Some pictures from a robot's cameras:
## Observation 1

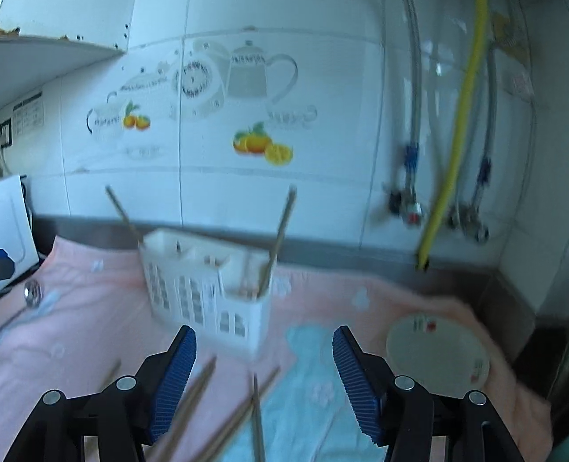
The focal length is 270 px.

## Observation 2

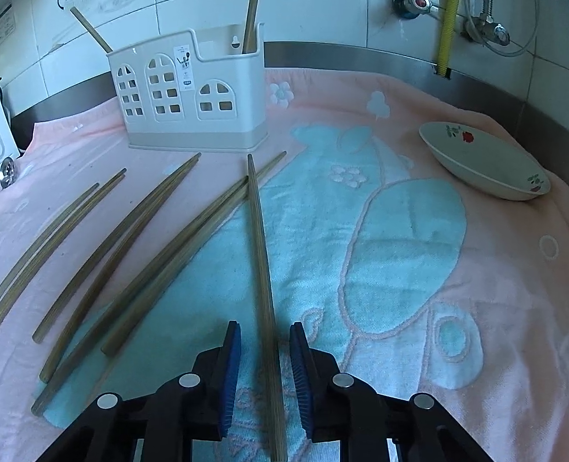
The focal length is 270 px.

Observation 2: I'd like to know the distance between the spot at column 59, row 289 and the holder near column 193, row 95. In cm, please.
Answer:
22.1
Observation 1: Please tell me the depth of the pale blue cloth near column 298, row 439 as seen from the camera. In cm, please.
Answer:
24.0
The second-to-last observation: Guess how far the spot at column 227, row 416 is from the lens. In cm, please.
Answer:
25.9
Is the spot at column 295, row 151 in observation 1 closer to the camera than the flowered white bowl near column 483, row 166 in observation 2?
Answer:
no
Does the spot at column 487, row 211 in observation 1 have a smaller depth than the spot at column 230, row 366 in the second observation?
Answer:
no
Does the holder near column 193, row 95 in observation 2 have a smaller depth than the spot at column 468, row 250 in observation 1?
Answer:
yes
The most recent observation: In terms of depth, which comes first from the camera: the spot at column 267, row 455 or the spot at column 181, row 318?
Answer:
spot at column 267, row 455
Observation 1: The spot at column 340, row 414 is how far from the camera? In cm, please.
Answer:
27.4
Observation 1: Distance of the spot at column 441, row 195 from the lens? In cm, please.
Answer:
40.3
